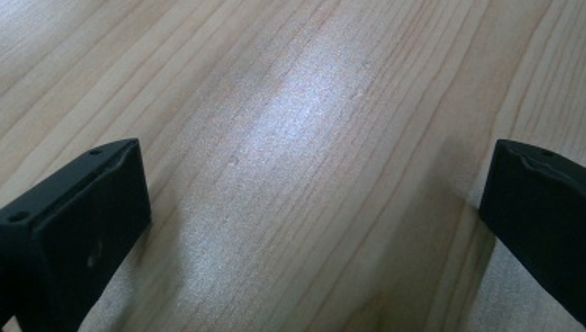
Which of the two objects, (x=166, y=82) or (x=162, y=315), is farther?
(x=166, y=82)

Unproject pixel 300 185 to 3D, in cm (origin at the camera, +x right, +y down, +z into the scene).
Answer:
(0.2, 0.6, 10.0)

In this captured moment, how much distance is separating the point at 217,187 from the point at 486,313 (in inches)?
3.15

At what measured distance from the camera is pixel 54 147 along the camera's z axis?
104 millimetres

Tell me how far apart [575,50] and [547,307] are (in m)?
0.09

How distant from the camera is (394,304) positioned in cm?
8.9

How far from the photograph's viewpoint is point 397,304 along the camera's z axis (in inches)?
3.51

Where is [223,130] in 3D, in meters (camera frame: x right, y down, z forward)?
(-0.022, -0.011, 0.107)

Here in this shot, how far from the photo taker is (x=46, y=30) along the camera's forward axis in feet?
0.39

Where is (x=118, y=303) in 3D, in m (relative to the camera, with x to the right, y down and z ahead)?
(-0.045, 0.036, 0.089)

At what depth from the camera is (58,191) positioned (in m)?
0.06

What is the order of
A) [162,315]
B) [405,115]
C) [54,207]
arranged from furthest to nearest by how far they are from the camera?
[405,115] > [162,315] > [54,207]

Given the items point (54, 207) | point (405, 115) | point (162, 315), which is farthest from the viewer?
point (405, 115)

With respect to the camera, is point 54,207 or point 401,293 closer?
point 54,207

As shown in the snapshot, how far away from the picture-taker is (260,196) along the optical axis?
9.9 cm

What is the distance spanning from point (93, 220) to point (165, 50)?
7.2cm

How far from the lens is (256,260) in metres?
0.09

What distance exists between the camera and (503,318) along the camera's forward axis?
0.09 metres

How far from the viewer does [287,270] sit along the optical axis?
9.2 centimetres

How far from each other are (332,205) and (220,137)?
41 millimetres

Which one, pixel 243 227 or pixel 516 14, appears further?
pixel 516 14

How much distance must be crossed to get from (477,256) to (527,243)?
2.2 centimetres

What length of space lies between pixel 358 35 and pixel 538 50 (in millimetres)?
64
